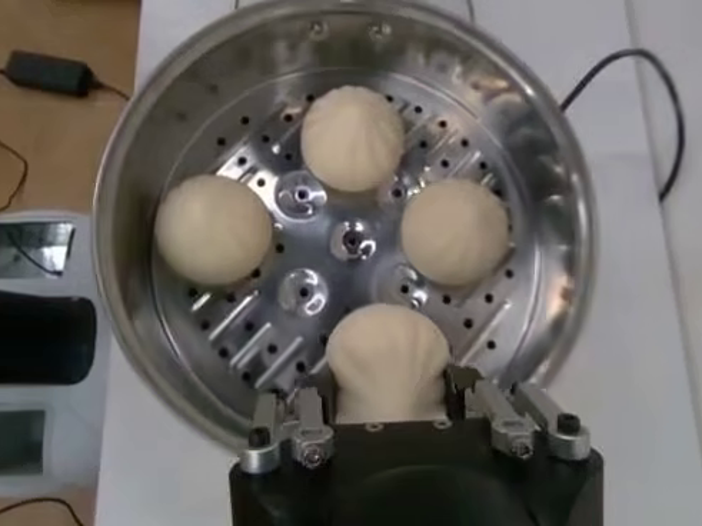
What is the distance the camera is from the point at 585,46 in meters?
0.549

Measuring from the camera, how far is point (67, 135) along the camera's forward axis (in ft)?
4.474

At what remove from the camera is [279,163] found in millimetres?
357

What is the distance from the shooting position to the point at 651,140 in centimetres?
52.7

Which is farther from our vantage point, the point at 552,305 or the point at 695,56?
the point at 695,56

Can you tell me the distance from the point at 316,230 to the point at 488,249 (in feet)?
0.403

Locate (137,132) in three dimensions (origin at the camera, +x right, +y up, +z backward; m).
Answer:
(-0.129, 0.079, -0.290)

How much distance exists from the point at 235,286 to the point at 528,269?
0.671 ft

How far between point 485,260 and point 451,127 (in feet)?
0.356

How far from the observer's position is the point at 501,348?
320 mm

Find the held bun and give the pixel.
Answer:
[388,365]

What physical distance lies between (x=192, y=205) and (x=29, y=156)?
132.8 cm

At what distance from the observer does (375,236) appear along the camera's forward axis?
1.134ft

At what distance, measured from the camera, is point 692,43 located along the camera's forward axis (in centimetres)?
54.6

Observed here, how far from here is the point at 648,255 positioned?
51.8 cm

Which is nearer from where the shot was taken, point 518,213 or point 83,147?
point 518,213

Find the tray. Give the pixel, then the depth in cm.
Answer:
(322, 292), 33.8 cm

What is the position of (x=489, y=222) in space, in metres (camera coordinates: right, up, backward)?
(0.089, 0.026, -0.300)

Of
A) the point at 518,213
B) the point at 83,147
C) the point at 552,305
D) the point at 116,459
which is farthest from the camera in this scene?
the point at 83,147
